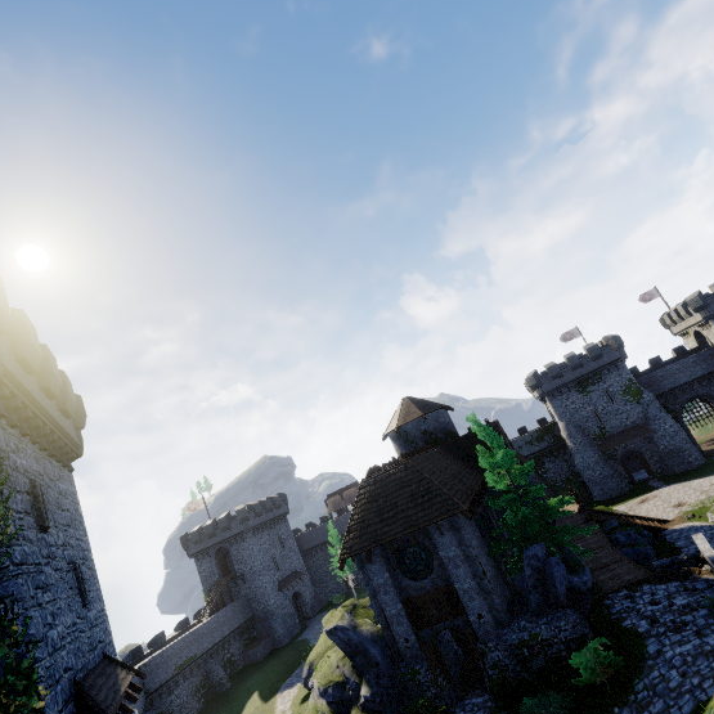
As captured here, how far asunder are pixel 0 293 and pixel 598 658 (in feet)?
75.8

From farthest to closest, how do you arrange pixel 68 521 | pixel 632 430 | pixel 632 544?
pixel 632 430 > pixel 632 544 > pixel 68 521

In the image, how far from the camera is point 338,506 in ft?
210

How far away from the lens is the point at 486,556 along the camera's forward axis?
20.3 m

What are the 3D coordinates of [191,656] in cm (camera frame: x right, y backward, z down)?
(-1717, -4153, 3115)

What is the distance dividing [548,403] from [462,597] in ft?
131

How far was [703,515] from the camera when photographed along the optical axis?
102 feet

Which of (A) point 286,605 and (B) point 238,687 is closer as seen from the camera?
(B) point 238,687

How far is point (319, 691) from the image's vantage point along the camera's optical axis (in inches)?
782

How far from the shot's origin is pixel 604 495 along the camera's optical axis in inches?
1895

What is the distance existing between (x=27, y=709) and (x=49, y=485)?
7683mm

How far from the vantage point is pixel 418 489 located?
20657mm

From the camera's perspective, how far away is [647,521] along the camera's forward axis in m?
29.5

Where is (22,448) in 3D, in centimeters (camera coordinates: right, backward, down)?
(-1053, -1292, 292)

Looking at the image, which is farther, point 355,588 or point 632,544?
point 355,588

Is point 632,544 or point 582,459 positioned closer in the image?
point 632,544

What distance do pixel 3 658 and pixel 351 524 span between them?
14882 millimetres

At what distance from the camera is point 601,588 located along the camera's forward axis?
1875 cm

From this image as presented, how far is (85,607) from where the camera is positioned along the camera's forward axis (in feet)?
46.8

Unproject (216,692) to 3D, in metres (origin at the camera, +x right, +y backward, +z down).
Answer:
(-14.61, -41.68, 35.13)

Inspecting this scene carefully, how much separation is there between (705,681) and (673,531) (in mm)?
18085

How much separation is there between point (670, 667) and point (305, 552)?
193ft

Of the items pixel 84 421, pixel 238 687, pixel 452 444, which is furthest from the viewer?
pixel 238 687
